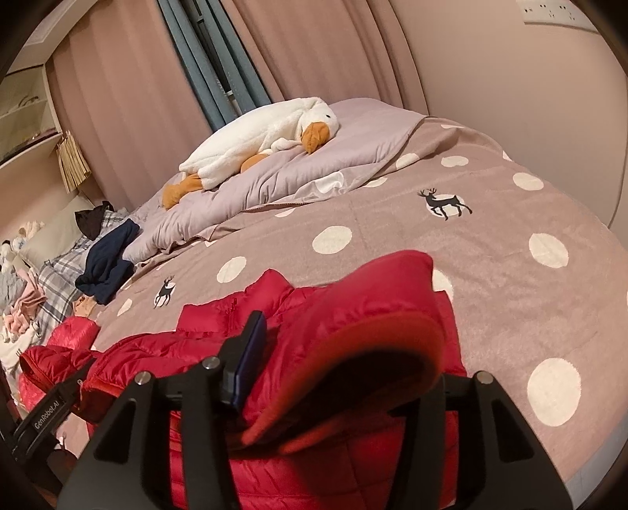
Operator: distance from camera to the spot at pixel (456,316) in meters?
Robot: Depth: 0.217 m.
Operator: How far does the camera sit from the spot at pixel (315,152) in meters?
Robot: Roughly 0.660 m.
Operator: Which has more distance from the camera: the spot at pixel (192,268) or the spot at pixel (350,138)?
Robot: Looks like the spot at pixel (350,138).
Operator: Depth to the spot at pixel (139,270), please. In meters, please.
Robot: I'd say 0.623 m.
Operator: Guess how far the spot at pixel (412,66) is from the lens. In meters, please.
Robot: Estimated at 1.003 m.
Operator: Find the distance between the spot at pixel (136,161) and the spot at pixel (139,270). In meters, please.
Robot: Roughly 1.111 m in a straight line.
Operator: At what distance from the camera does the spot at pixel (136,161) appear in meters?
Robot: Maybe 1.203 m.
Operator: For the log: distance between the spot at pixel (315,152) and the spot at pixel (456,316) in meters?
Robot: About 0.594 m, straight-line.
